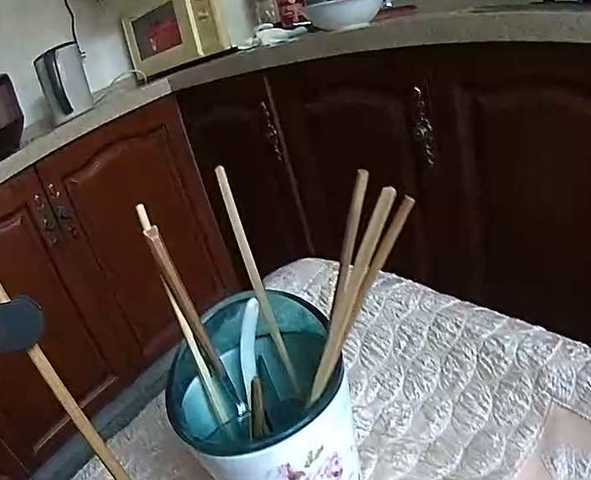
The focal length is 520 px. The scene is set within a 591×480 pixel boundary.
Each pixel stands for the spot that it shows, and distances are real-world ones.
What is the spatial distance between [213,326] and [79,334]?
3.553 feet

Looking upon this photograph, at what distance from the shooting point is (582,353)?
33.6 cm

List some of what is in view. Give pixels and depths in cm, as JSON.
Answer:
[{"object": "white flowered cup", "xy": [291, 476], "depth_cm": 28.8}]

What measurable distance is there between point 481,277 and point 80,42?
5.209 ft

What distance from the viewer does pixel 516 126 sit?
0.765 m

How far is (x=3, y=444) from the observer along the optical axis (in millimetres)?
1157

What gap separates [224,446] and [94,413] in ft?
4.085

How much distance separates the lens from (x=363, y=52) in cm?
91.2

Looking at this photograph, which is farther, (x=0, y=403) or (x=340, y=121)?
(x=0, y=403)

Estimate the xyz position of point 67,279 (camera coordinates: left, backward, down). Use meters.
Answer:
(0.596, -1.265, 0.064)

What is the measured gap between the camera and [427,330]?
1.419 ft

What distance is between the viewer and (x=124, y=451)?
472 mm

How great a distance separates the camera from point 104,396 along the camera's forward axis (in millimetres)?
1371

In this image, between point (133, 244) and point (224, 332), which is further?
point (133, 244)

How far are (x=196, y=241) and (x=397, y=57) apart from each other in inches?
33.99

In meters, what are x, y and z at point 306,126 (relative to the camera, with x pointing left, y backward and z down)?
(-0.015, -1.106, -0.244)

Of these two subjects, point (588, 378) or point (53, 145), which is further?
point (53, 145)

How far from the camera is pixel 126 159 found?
1337 mm
